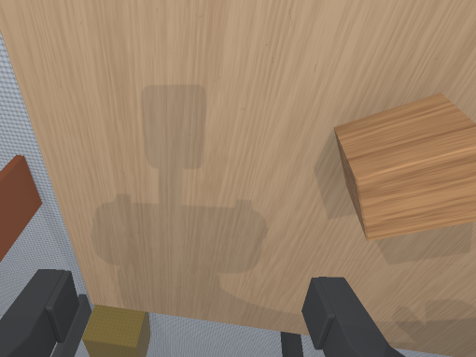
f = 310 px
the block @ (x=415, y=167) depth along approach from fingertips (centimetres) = 6.9
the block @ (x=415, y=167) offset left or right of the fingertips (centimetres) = right: 11.0
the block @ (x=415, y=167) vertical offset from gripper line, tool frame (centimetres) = up: 1.3
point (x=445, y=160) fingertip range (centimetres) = 13.9
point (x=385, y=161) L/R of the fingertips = right
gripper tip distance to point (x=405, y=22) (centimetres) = 17.4
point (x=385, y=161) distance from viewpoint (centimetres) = 16.0
